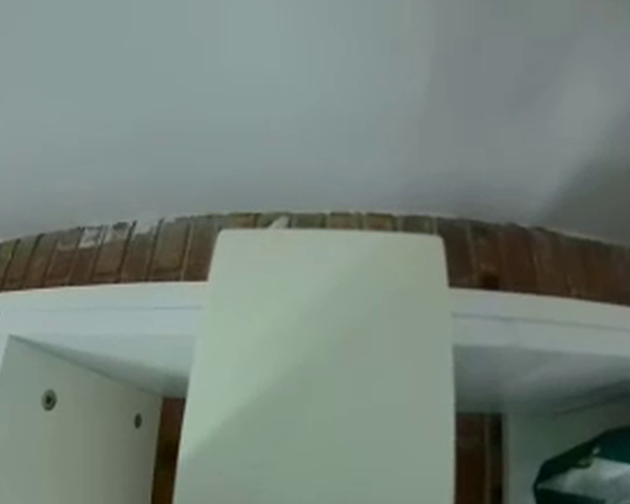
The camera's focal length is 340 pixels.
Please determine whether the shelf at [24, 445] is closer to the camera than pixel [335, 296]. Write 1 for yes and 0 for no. 0
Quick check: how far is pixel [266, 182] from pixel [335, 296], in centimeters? The distance is about 51.0 centimeters.
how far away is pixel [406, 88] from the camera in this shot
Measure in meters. Pixel [406, 88] sits about 0.435 meters away.
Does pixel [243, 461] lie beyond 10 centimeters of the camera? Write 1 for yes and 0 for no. 0
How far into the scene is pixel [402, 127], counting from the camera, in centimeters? Somewhere near 48.1 centimeters.
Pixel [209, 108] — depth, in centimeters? Roughly 46.6 centimeters from the viewpoint.
